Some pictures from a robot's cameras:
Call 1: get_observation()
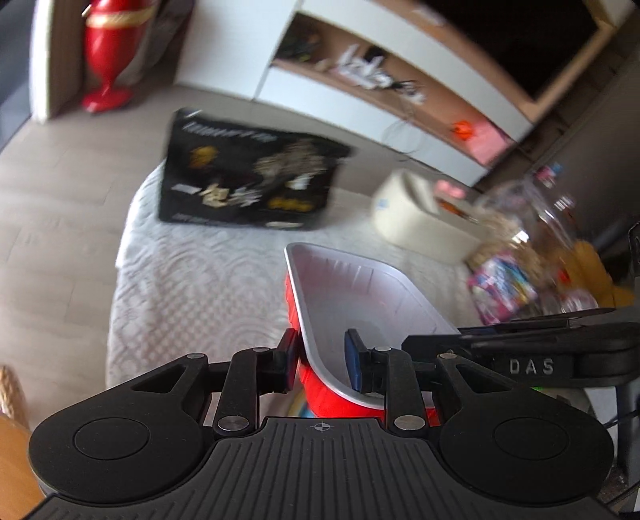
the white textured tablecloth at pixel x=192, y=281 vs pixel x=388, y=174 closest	The white textured tablecloth at pixel x=192, y=281
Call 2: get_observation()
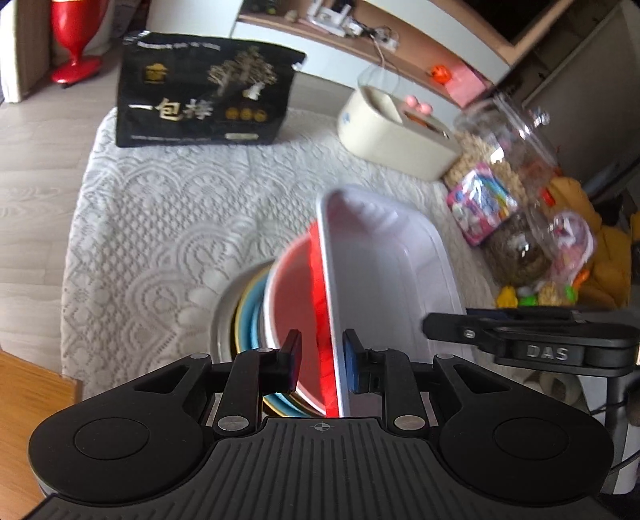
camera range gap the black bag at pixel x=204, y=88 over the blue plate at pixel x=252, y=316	78 millimeters
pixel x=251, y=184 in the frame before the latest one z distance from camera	359 millimeters
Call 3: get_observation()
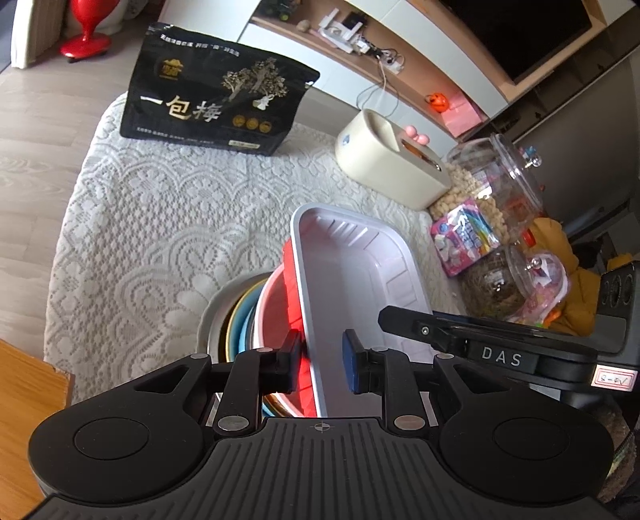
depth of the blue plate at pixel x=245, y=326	228 millimeters
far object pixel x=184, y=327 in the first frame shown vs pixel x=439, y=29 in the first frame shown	Pixel x=439, y=29 in the first frame shown
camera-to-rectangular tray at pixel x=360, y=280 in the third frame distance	236 millimeters
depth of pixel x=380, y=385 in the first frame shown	103 millimeters
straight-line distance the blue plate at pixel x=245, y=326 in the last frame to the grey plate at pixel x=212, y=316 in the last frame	48 millimeters
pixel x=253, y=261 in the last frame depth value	355 millimeters
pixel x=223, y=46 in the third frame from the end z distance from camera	1119 millimeters
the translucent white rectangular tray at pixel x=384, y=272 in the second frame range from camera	228 millimeters
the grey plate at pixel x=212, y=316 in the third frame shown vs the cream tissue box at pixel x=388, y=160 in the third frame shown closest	The grey plate
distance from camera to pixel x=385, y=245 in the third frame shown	243 millimeters
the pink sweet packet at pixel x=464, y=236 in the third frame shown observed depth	582 millimeters
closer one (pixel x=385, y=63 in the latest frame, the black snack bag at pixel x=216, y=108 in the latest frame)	The black snack bag at pixel x=216, y=108 in the latest frame
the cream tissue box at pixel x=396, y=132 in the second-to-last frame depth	464 millimeters
